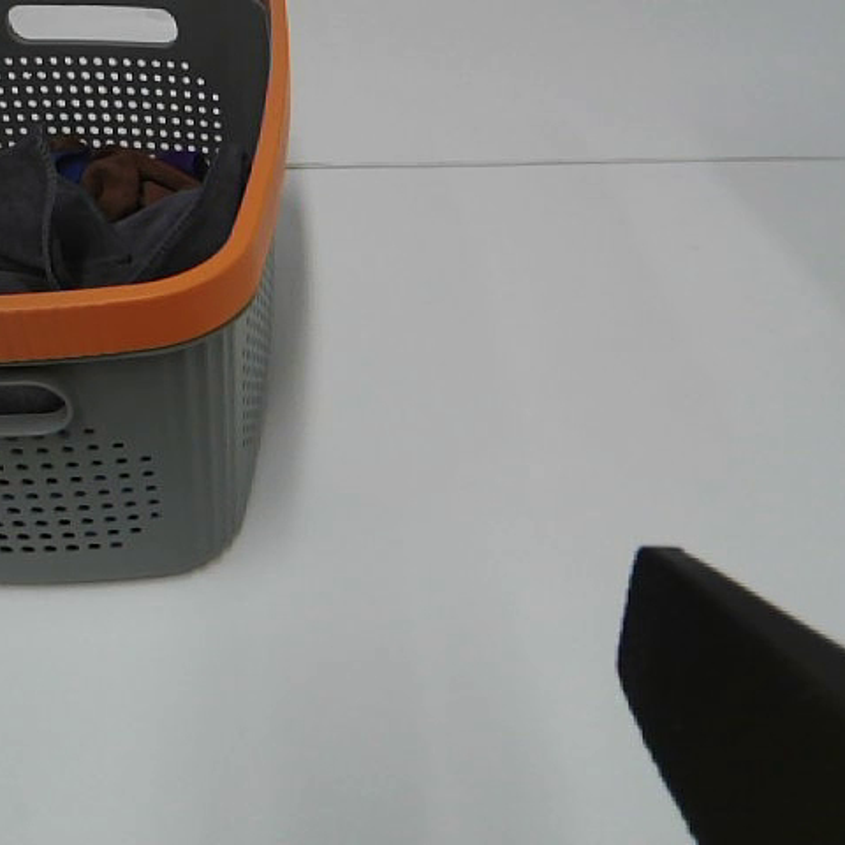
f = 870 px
Along the direction of approach, how far does the bin at [125, 483] lie ahead of the tips?
Answer: 241 millimeters
Check whether the bin at [125, 483] lies right of the TCP. Write 1 for yes and 0 for no.
Answer: 0
